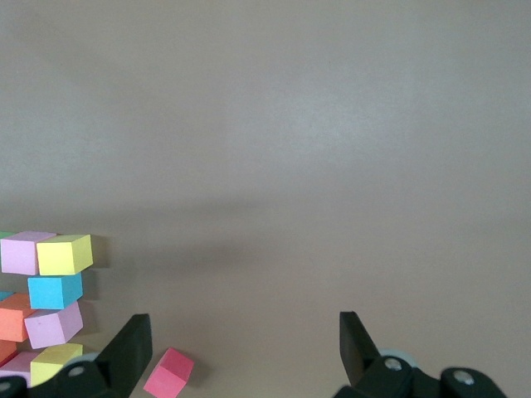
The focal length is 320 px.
Along the image's horizontal, which way should someone push the small pinkish-red foam cube at x=170, y=375 to move it toward the yellow block at x=63, y=254, left or right? left
If the light blue block at x=51, y=292 were nudged slightly leftward in the image, would it get farther sideways from the small pinkish-red foam cube at x=170, y=375? yes
To find the orange block at x=15, y=308 in a copy of this photo rotated 180 degrees, should you look on the left or right? right
